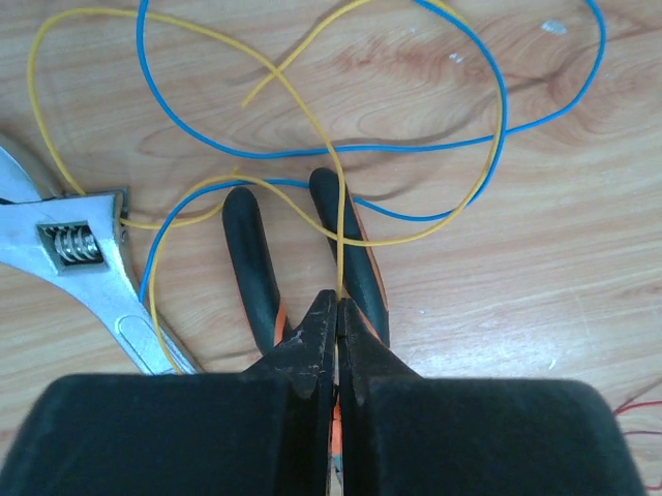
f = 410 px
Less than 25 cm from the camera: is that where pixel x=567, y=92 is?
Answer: Yes
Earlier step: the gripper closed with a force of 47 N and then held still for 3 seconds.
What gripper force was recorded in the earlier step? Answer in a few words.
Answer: 47 N
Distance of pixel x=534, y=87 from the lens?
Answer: Approximately 16.4 cm
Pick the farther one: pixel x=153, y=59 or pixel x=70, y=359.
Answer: Pixel x=70, y=359
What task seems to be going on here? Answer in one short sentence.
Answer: The gripper seems to be picking up or moving a yellow wire.
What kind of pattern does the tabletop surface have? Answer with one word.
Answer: Woodgrain
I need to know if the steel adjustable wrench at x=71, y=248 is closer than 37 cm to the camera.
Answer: Yes
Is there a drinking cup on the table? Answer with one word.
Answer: No
